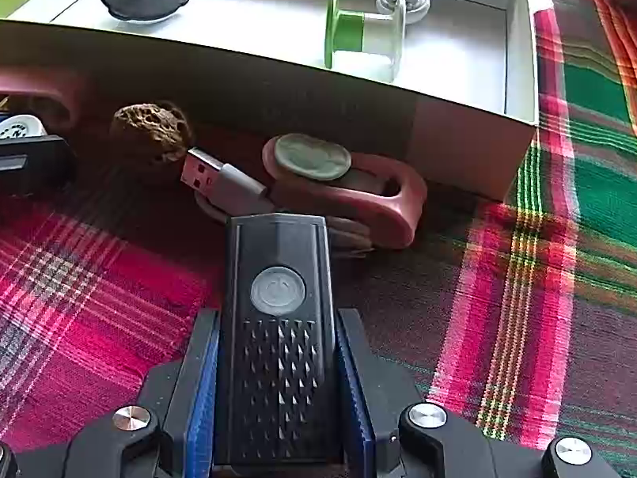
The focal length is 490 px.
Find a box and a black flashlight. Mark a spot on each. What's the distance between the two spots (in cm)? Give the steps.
Box: pixel (466, 139), depth ≈ 14.0 cm
Black flashlight: pixel (278, 337), depth ≈ 10.6 cm
Offset in the image plane ≈ 7.6 cm
Depth offset = 14.0 − 10.6 = 3.4 cm
Straight-line distance = √(offset in the image plane² + depth offset²) = √(7.6² + 3.4²) = 8.3 cm
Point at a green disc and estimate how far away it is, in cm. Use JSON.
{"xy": [310, 157], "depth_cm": 13.9}
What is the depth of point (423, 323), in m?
0.13
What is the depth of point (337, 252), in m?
0.14
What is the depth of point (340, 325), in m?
0.11
